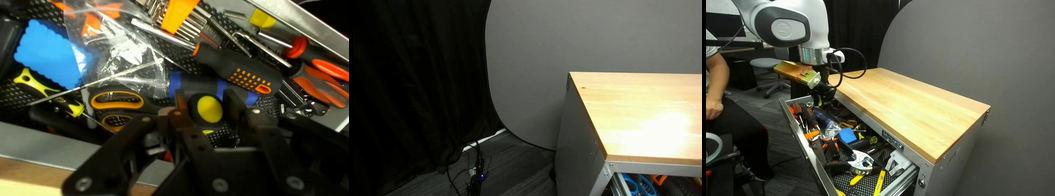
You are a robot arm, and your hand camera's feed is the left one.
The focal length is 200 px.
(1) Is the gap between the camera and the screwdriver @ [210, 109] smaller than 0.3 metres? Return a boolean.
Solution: true
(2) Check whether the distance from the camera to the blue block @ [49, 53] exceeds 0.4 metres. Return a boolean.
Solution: false
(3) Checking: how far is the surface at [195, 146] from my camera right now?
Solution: 0.086 metres
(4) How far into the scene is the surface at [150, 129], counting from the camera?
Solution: 0.115 metres
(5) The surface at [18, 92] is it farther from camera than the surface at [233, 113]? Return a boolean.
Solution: true
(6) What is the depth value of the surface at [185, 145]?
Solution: 0.088 metres
